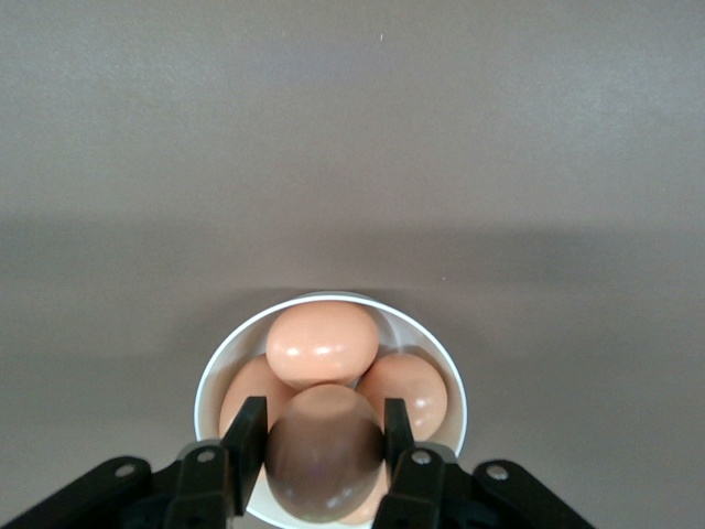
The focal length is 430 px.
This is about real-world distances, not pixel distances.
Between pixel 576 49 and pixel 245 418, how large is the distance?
211 millimetres

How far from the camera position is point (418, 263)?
0.713 ft

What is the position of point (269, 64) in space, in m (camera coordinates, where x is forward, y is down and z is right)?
(0.191, -0.091, -0.039)

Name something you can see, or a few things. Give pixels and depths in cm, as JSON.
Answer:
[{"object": "orange-brown egg", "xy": [324, 463], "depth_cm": 12.8}]

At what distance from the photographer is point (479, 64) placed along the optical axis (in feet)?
0.64

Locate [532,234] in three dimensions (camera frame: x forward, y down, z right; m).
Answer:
(0.216, -0.016, 0.090)

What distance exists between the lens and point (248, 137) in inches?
7.82

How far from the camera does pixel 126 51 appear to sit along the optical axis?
187 mm

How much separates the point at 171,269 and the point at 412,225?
4.83 inches

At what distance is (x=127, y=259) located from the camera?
21.1 centimetres

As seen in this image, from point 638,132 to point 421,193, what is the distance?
10.9cm

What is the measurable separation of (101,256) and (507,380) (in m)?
0.22

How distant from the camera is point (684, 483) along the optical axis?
25.9cm

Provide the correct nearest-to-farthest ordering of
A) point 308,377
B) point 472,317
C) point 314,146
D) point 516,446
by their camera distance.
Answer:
point 308,377, point 314,146, point 472,317, point 516,446

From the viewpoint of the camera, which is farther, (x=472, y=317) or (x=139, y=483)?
(x=472, y=317)

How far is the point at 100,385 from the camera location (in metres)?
0.23

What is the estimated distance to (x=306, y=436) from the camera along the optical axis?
0.13 m

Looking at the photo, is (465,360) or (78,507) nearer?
(78,507)
